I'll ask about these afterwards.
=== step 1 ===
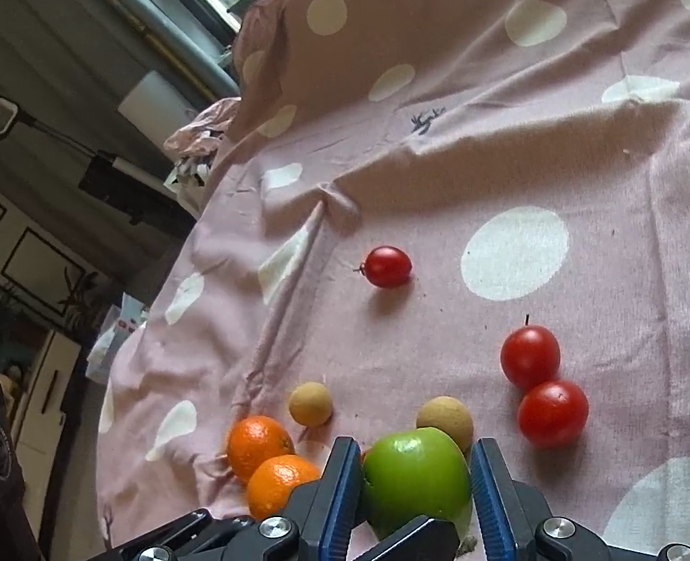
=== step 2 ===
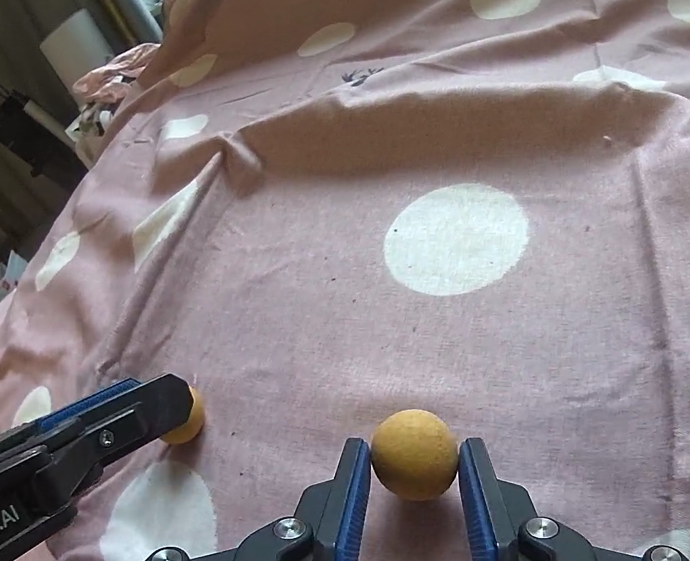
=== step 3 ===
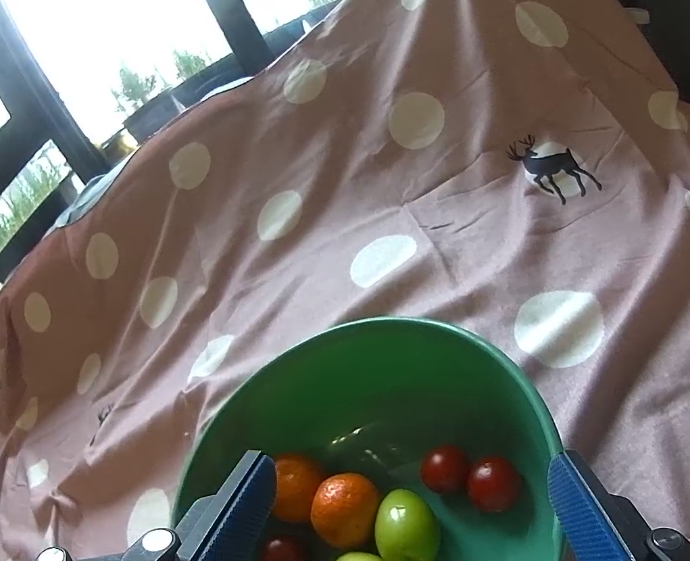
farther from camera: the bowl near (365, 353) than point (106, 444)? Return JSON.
{"answer": false}

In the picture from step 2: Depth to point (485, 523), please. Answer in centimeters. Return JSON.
{"answer_cm": 7.1}

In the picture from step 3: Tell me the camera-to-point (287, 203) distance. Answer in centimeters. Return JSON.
{"answer_cm": 50.9}

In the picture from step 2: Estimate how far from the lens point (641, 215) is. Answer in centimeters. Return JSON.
{"answer_cm": 14.1}

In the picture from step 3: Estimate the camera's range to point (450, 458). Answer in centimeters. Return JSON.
{"answer_cm": 20.0}

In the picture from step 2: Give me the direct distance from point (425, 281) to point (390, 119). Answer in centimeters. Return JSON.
{"answer_cm": 10.6}

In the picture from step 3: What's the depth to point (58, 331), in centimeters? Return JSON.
{"answer_cm": 59.3}

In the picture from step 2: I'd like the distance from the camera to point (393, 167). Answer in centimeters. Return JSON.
{"answer_cm": 23.0}

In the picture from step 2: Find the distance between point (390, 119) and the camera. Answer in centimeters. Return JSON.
{"answer_cm": 22.8}

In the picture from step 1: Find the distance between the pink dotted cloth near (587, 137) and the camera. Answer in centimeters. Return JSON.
{"answer_cm": 21.9}

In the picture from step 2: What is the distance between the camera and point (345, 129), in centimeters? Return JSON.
{"answer_cm": 24.0}

